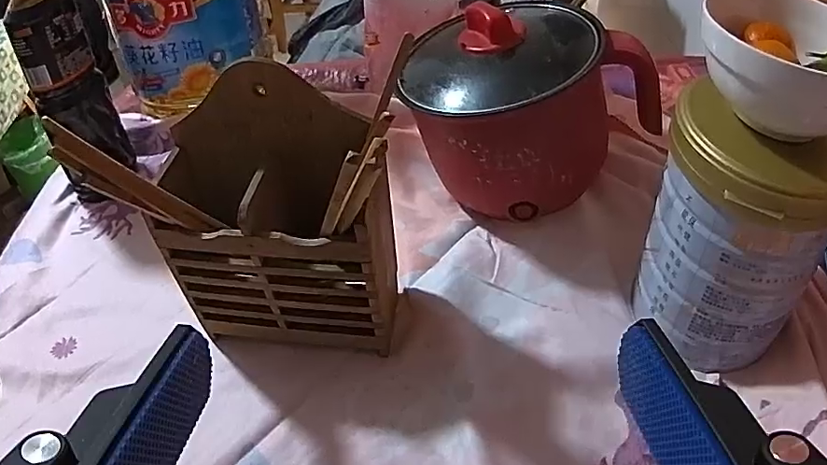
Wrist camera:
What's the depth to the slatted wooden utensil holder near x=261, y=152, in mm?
355 mm

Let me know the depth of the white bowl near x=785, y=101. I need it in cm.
24.3 cm

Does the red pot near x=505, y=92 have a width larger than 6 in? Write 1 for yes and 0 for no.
1

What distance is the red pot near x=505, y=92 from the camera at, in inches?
15.4 in

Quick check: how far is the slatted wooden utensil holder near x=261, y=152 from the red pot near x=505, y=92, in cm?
16.9 cm

